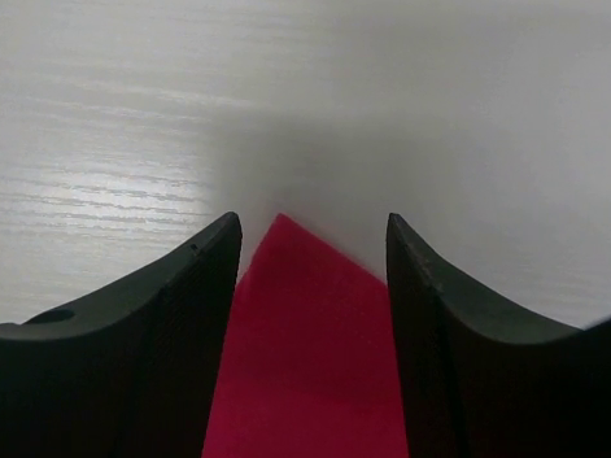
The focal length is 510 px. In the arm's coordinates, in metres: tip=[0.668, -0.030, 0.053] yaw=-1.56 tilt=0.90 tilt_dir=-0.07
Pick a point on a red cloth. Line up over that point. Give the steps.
Red cloth: at (306, 401)
Where the gripper would land: (305, 214)
Gap right in the image ~ 0.001 m
Gap up in the image ~ -0.064 m
Image right, in the arm's axes = (cos(yaw), sin(yaw)) = (cos(-1.56), sin(-1.56)) = (0.011, -1.000)
Image up, in the arm's axes = (-sin(yaw), cos(yaw)) = (1.000, 0.011)
Move = gap right * image right + gap up * image up = 0.001 * (0.011, -1.000) + (-0.064) * (1.000, 0.011) = (-0.064, -0.002) m
Goal = tip + move = (0.668, -0.030) + (-0.064, -0.002) = (0.604, -0.032) m
Length of the move = sqrt((-0.064)**2 + (-0.002)**2) = 0.064 m
Already lined up (within 0.02 m)? 0.064 >= 0.02, so no
